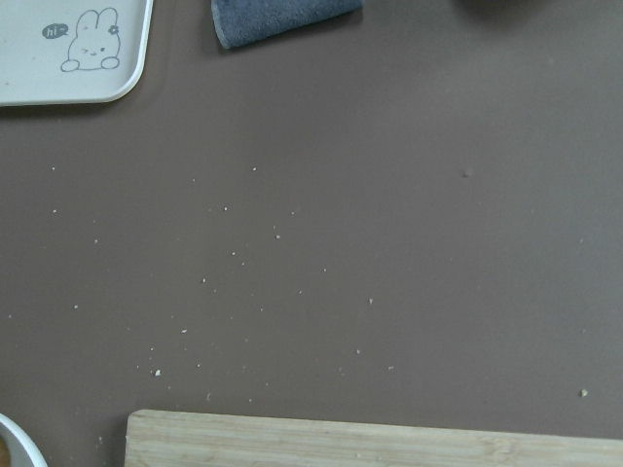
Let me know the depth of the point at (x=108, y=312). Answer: Around 343 mm.
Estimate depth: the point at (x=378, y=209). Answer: Around 316 mm.
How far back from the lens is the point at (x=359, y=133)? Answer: Around 330 mm.
